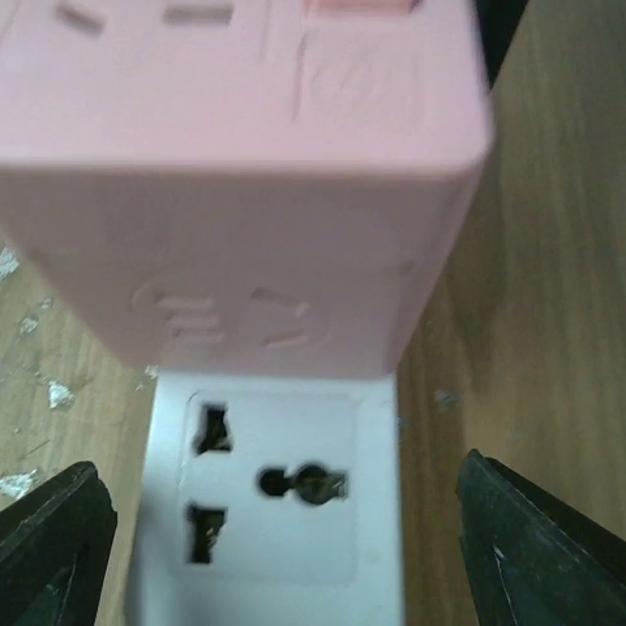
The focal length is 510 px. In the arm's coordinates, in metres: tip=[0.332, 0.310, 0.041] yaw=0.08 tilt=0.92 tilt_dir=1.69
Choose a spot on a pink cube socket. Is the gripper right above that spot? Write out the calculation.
Pink cube socket: pixel (238, 179)
Spot straight below the gripper: (285, 490)
Gap right in the picture: about -0.001 m
Gap up in the picture: about 0.022 m
Picture right, in the arm's axes = (cos(yaw), sin(yaw)) = (cos(0.08), sin(0.08)) = (0.997, 0.080)
Picture up, in the arm's axes = (-sin(yaw), cos(yaw)) = (-0.080, 0.997)
Move = gap right * picture right + gap up * picture up = -0.001 * (0.997, 0.080) + 0.022 * (-0.080, 0.997) = (-0.003, 0.022) m
New position = tip + move = (0.332, 0.310) + (-0.003, 0.022) = (0.329, 0.332) m
Length of the move = sqrt((-0.003)^2 + 0.022^2) = 0.022 m
Lined up (within 0.02 m)? 0.022 >= 0.02, so no
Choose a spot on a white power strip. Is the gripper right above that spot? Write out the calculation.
White power strip: pixel (270, 509)
Spot straight below the gripper: (285, 490)
Gap right in the picture: about -0.002 m
Gap up in the picture: about -0.004 m
Picture right, in the arm's axes = (cos(yaw), sin(yaw)) = (cos(0.08), sin(0.08)) = (0.997, 0.080)
Picture up, in the arm's axes = (-sin(yaw), cos(yaw)) = (-0.080, 0.997)
Move = gap right * picture right + gap up * picture up = -0.002 * (0.997, 0.080) + (-0.004) * (-0.080, 0.997) = (-0.002, -0.004) m
New position = tip + move = (0.332, 0.310) + (-0.002, -0.004) = (0.330, 0.306) m
Length of the move = sqrt((-0.002)^2 + (-0.004)^2) = 0.004 m
Lined up (within 0.02 m)? 0.004 < 0.02, so yes
